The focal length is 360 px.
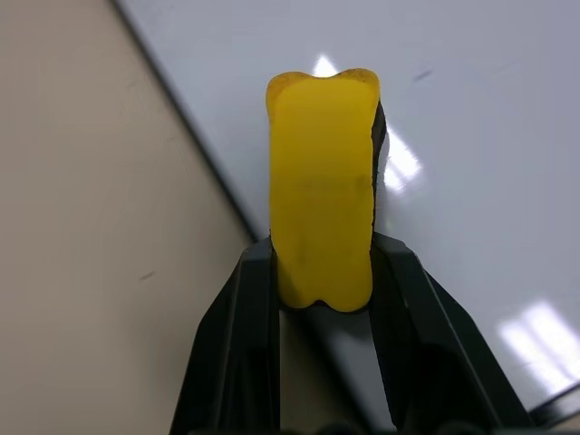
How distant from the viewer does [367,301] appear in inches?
3.33

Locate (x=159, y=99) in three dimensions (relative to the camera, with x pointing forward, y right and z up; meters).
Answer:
(0.141, -0.050, 0.047)

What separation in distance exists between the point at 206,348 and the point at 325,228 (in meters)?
0.04

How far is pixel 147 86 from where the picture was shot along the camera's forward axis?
0.14 m

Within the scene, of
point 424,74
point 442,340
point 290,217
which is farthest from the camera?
point 424,74

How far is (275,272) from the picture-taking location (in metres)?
0.08

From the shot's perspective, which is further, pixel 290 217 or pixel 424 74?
pixel 424 74

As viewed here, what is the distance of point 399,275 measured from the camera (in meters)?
0.07

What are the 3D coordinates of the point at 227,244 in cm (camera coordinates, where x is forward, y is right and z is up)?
(11.6, -1.9, -0.9)

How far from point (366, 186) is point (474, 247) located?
0.04 metres

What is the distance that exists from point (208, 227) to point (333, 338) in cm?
5.3

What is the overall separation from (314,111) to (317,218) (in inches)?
1.07

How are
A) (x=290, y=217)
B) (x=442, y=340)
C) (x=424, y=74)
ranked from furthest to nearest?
(x=424, y=74) > (x=290, y=217) > (x=442, y=340)

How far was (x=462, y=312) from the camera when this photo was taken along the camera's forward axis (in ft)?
0.22

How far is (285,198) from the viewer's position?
0.09 metres

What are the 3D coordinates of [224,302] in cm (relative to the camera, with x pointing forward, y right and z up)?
(7.1, -1.2, -1.7)

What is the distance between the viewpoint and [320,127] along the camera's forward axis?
89 millimetres

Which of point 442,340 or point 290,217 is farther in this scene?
point 290,217

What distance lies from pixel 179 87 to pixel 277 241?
0.09 metres

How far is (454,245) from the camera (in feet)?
0.35

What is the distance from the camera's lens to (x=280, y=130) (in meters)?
0.09

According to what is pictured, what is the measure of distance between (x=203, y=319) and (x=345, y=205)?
0.136ft
